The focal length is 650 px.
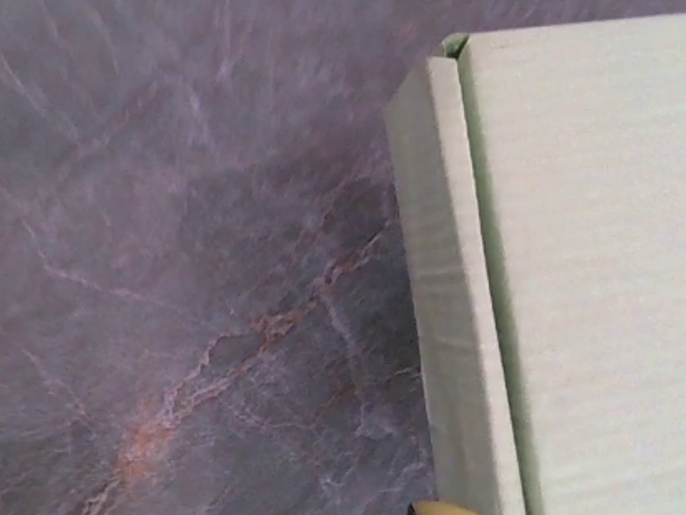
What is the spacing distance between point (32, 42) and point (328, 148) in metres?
0.08

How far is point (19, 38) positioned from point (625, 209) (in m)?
0.13

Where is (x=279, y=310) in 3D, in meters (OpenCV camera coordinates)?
(-0.016, 0.014, 0.167)

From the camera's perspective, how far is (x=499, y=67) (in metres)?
0.13

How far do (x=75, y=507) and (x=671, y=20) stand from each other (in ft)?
0.51

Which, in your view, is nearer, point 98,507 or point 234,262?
point 98,507

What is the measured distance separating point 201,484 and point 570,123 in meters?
0.11

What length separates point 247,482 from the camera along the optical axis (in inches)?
6.12

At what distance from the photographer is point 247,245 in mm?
164

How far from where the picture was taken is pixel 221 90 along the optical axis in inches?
6.49

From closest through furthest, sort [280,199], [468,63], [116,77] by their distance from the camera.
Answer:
[468,63], [116,77], [280,199]

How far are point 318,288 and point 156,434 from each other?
5.8 centimetres

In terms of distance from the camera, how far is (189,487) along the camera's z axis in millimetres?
146

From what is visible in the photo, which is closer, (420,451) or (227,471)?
(227,471)

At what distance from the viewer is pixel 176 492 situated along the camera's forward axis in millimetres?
144

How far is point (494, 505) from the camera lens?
0.401 ft

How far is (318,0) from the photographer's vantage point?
0.19 metres

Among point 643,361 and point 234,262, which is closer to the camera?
point 643,361

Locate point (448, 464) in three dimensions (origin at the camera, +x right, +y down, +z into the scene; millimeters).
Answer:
(23, 46, 142)

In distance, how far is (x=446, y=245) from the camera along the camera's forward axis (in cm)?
12.7

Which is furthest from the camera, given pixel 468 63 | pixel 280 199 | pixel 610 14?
pixel 610 14

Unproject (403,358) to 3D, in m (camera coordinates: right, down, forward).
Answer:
(0.018, 0.030, 0.191)

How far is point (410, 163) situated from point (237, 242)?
5.0 cm
